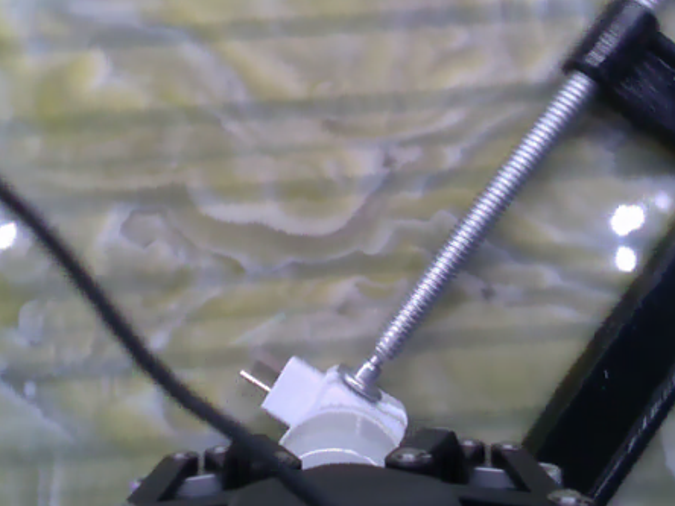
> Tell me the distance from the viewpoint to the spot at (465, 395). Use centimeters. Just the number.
33.1
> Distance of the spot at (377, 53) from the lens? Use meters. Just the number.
0.333
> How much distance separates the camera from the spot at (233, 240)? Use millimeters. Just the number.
336
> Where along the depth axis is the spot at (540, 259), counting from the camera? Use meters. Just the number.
0.329
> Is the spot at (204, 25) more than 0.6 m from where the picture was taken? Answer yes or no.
No
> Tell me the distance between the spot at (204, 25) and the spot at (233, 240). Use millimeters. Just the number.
106
